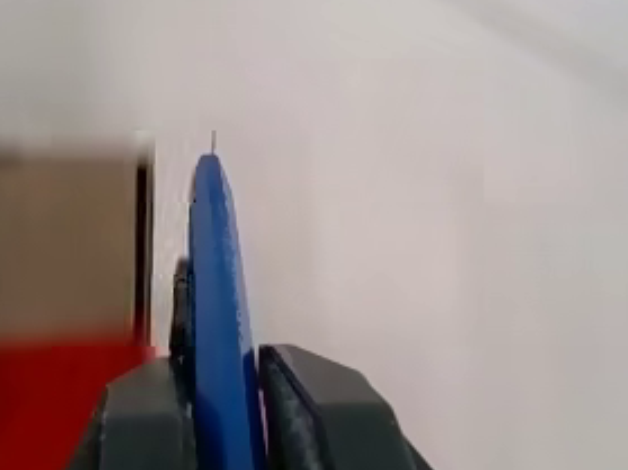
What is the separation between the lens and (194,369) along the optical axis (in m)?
0.081

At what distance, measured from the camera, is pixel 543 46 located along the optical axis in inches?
13.40

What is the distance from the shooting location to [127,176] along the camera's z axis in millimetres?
205

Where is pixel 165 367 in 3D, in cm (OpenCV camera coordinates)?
(-1.5, 1.3, 8.6)

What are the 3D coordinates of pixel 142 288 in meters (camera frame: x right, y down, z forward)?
(-0.037, 0.012, 0.188)

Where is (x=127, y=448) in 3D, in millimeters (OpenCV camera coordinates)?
(-15, 17, 67)

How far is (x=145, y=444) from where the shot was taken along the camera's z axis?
0.223ft

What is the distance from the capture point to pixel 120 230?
19.6cm

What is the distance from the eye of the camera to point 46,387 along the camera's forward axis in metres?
0.167

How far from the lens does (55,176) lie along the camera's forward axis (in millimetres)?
202

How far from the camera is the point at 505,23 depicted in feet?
1.133

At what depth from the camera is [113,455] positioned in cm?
6.7
